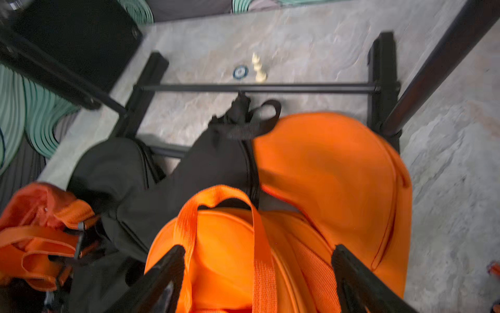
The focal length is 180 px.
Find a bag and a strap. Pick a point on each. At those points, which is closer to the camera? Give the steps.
Bag: at (257, 258), depth ~ 17.2 cm
Strap: at (212, 196), depth ~ 22.1 cm
Compare the depths: 17.2 < 22.1
Answer: bag
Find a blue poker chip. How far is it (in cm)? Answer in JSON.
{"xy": [240, 72], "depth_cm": 44.1}
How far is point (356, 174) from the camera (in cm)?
24.4
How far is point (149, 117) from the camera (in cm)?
47.4
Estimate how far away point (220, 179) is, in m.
0.28
